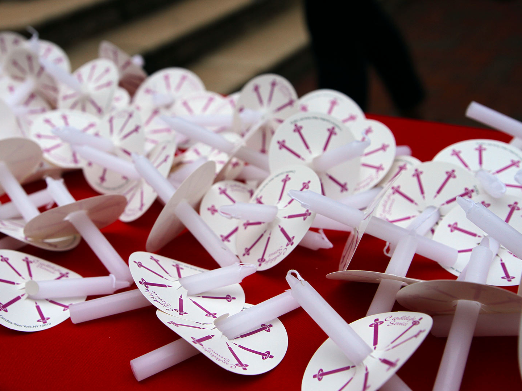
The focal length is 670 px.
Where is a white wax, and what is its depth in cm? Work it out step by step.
Location: (373, 226)
Edges: (288, 191), (456, 259)
Apparent size = √((456 − 288)² + (259 − 191)²) = 181 px
Physical size ≈ 10.8 cm
Depth = focal length × physical size ÷ apparent size = 670 × 10.8 ÷ 181 = 40.0 cm
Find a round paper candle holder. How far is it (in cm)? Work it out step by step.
Location: (175, 293)
Edges: (131, 272), (243, 307)
Apparent size = √((243 − 131)² + (307 − 272)²) = 117 px
Physical size ≈ 6.8 cm
Depth = focal length × physical size ÷ apparent size = 670 × 6.8 ÷ 117 = 38.9 cm
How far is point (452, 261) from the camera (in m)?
0.408
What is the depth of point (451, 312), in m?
0.370
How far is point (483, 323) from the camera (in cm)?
36.3
